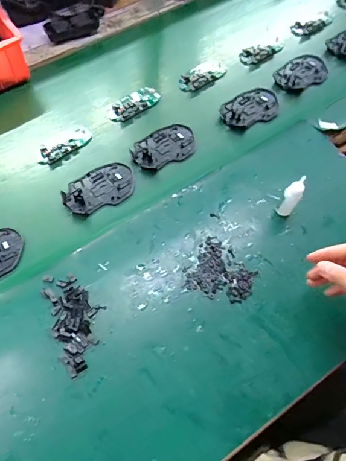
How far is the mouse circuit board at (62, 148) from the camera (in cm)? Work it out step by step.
Edges: (38, 162), (91, 132)
Physical size ≈ 10.2 cm
Size in pixels = sqrt((91 - 38)^2 + (162 - 132)^2) = 61 px
Focal length ≈ 360 px
Distance from the camera = focal length * physical size / size in pixels = 360 * 10.2 / 61 = 60.2 cm
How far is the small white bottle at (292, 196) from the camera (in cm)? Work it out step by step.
Edges: (304, 175), (283, 216)
Physical size ≈ 6.3 cm
Size in pixels = sqrt((304 - 283)^2 + (216 - 175)^2) = 46 px
Distance from the camera = focal length * physical size / size in pixels = 360 * 6.3 / 46 = 49.3 cm
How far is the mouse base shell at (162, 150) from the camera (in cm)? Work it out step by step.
Edges: (132, 160), (194, 136)
Physical size ≈ 10.8 cm
Size in pixels = sqrt((194 - 132)^2 + (160 - 136)^2) = 66 px
Distance from the camera = focal length * physical size / size in pixels = 360 * 10.8 / 66 = 58.9 cm
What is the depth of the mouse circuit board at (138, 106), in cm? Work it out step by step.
Edges: (109, 118), (157, 91)
Physical size ≈ 9.8 cm
Size in pixels = sqrt((157 - 109)^2 + (118 - 91)^2) = 55 px
Distance from the camera = focal length * physical size / size in pixels = 360 * 9.8 / 55 = 64.1 cm
